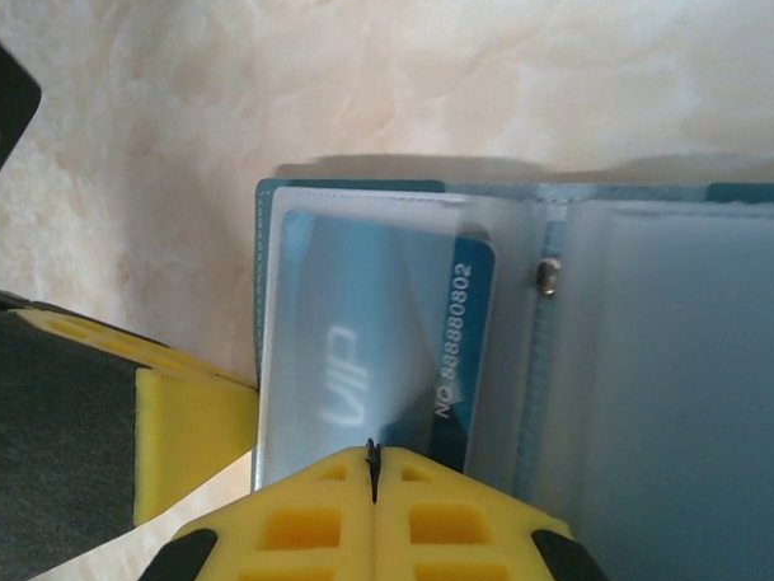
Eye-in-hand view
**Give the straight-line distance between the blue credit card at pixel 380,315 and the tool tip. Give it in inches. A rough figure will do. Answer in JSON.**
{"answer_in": 1}

